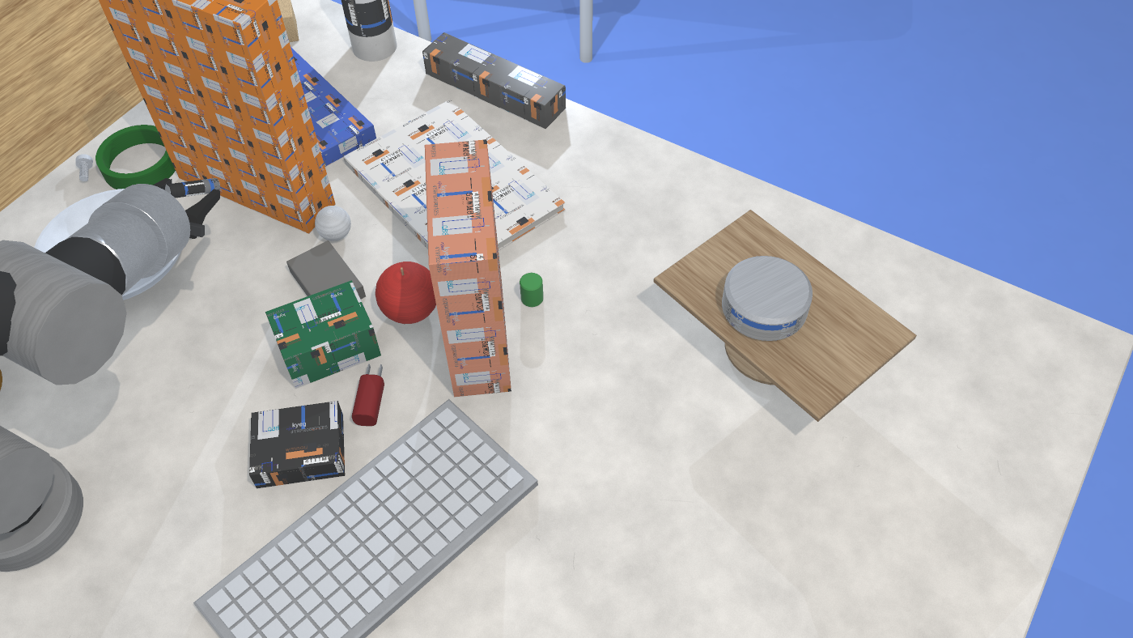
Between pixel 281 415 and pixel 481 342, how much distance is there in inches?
8.46

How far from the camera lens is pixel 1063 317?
43.36 inches

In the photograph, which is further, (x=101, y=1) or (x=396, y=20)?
(x=396, y=20)

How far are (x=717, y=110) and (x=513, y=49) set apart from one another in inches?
19.56

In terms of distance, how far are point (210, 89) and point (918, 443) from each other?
2.633ft

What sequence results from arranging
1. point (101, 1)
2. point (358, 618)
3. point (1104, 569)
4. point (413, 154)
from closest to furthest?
point (358, 618), point (101, 1), point (413, 154), point (1104, 569)

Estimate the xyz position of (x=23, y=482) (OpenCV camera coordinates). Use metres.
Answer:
(-0.473, 0.142, 0.892)

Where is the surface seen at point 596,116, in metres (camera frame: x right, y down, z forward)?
(0.037, -0.257, 1.299)

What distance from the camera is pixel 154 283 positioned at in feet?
3.645

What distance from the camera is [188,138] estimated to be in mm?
1160

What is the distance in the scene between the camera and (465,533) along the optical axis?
0.949 meters

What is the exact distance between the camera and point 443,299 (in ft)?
3.025

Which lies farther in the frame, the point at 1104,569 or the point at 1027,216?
the point at 1027,216

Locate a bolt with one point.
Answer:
(83, 166)

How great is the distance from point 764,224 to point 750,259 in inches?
3.50

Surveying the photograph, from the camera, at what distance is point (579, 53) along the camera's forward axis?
2347mm

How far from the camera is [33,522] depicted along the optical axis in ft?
3.079

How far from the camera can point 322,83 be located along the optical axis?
4.286 feet

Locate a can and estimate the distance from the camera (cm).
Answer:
(766,298), 98.9 cm
